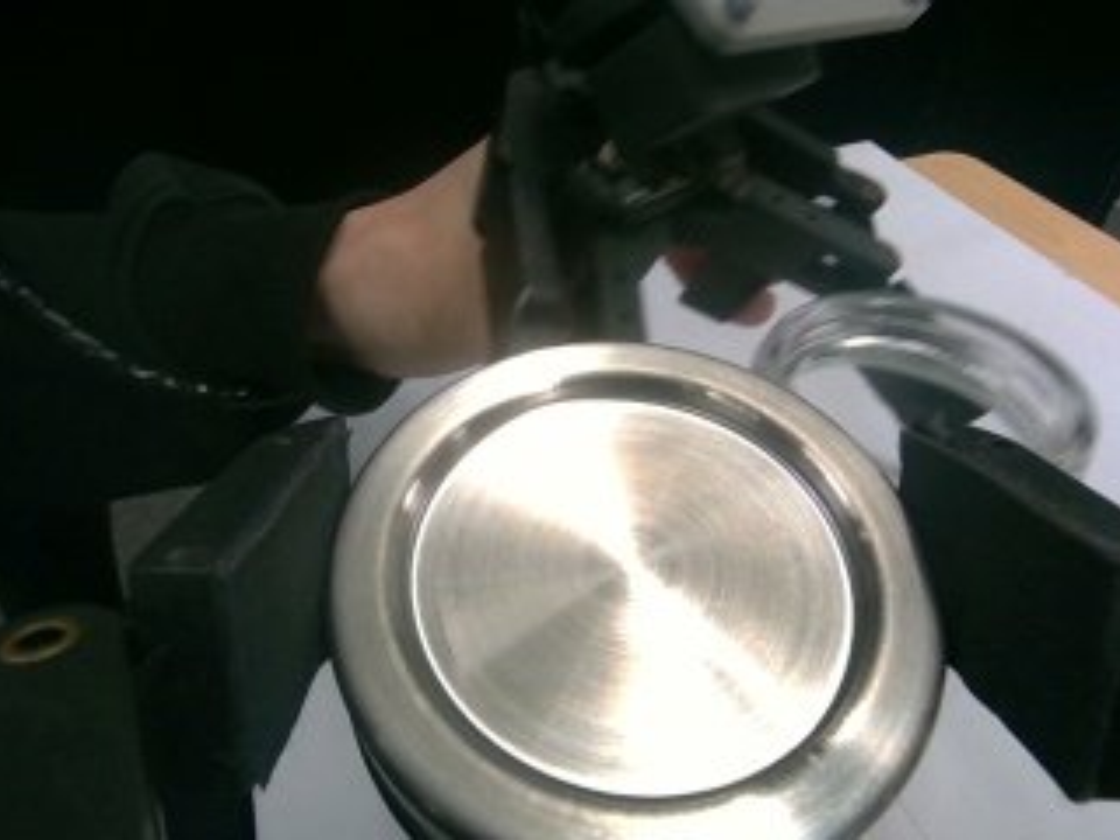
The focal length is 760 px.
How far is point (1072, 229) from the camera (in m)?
0.546
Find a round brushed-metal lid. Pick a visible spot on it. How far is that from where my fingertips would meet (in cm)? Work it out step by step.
Where the fingertips would meet: at (615, 463), depth ~ 11.2 cm
Round brushed-metal lid: at (642, 656), depth ~ 7.6 cm
Ahead = object depth - fingertip depth = 7.6 - 11.2 = -3.6 cm
Right of the fingertips ~ 0.0 cm
Down from the fingertips ~ 1.7 cm
Total distance = sqrt(ahead**2 + right**2 + down**2) = sqrt((-3.6)**2 + 0.0**2 + 1.7**2) = 4.0 cm
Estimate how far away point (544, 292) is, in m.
0.152
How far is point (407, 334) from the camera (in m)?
0.234
